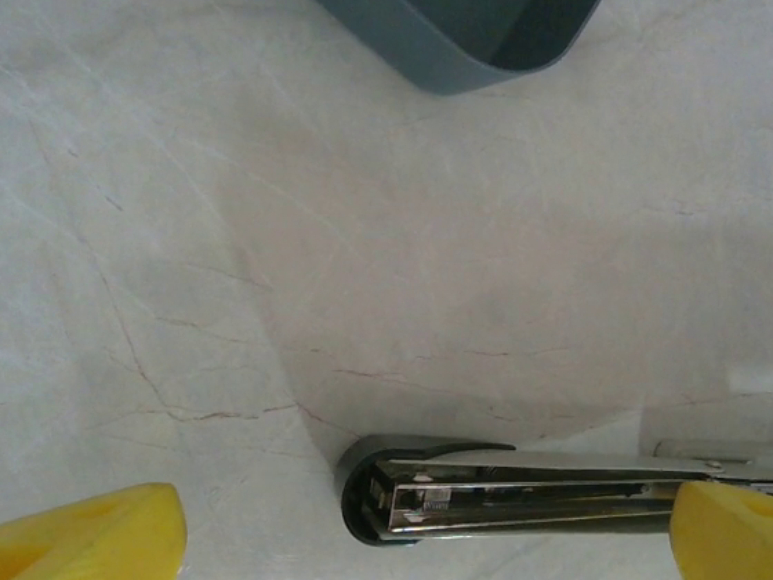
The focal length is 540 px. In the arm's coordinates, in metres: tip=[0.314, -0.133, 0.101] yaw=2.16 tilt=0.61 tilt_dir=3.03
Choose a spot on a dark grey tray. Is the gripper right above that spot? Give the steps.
Dark grey tray: pixel (445, 46)
Where the gripper would land: (314, 421)
Error right in the image ≈ 0.024 m
Error up in the image ≈ 0.102 m
Image right, in the arm's axes = (cos(yaw), sin(yaw)) = (cos(2.16), sin(2.16)) = (-0.556, 0.831)
Image up, in the arm's axes = (-sin(yaw), cos(yaw)) = (-0.831, -0.556)
Move = error right × image right + error up × image up = 0.024 × (-0.556, 0.831) + 0.102 × (-0.831, -0.556) = (-0.098, -0.037) m
Target = tip + move = (0.314, -0.133) + (-0.098, -0.037) = (0.216, -0.170) m
Distance to move = √((-0.098)² + (-0.037)²) = 0.105 m
Lined up (within 0.02 m)? 0.105 ≥ 0.02, so no
